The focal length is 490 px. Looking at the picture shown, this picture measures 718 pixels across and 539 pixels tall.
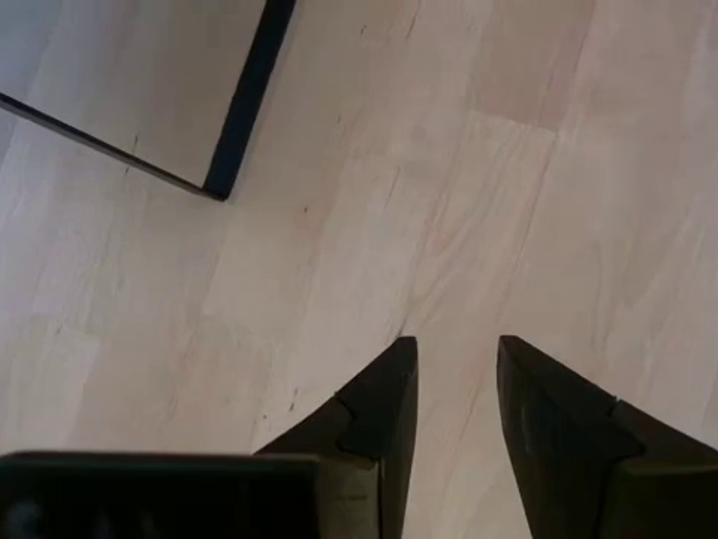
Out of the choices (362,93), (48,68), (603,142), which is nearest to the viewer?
(603,142)

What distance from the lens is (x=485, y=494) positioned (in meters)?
0.211

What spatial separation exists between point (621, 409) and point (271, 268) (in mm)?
196

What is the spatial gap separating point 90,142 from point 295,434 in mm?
161

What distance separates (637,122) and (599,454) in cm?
21.0

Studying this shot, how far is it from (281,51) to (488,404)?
0.205 metres

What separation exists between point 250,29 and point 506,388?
243 mm

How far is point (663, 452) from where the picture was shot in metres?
0.055

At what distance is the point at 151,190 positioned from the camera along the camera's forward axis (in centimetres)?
26.3

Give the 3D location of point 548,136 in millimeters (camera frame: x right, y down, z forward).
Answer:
(90, -63, 223)

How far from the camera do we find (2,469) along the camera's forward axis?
0.123 feet

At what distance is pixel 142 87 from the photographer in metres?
0.271

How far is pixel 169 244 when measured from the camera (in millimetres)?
257

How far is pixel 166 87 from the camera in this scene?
26.8cm

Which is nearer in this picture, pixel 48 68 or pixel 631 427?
pixel 631 427

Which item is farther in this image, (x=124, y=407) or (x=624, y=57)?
(x=124, y=407)

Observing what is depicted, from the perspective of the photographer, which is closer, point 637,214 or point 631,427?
point 631,427

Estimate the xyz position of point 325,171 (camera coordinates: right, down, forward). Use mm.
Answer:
(-16, -49, 244)

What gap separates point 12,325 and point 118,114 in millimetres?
126

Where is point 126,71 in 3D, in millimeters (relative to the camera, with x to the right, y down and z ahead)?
(-126, -108, 274)

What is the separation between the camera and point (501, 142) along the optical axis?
0.227 metres

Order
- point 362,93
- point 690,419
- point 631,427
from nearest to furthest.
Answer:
1. point 631,427
2. point 690,419
3. point 362,93

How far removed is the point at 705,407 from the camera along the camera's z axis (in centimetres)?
19.6
